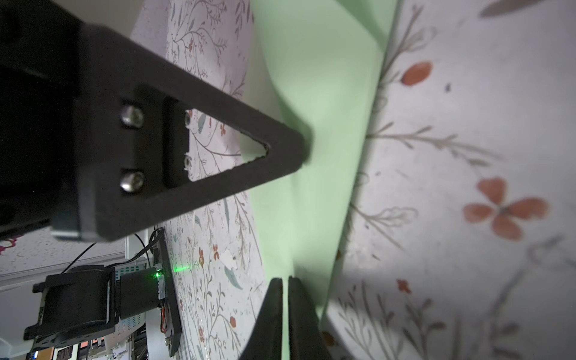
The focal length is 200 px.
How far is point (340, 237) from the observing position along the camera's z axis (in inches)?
3.09

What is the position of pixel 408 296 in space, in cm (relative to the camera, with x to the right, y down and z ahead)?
(3.6, 3.4, 6.0)

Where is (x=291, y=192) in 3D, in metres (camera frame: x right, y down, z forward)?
(0.002, 0.008, 0.098)

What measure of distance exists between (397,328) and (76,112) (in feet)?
0.382

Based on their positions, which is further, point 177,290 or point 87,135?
point 177,290

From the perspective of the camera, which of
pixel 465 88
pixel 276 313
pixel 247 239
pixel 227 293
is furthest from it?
pixel 227 293

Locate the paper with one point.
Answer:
(314,93)

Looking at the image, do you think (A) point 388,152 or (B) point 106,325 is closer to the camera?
(A) point 388,152

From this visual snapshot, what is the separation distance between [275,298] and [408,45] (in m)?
0.093

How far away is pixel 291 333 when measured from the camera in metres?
0.067

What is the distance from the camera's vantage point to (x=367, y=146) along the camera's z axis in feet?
0.231

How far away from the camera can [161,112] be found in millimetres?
82

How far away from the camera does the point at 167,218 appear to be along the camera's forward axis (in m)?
0.074

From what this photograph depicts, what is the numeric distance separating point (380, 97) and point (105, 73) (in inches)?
3.44

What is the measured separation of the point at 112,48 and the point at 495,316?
12.3cm

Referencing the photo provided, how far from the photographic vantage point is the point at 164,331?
32.2 cm

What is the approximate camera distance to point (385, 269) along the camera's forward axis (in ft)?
0.216

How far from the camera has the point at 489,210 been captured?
47 mm
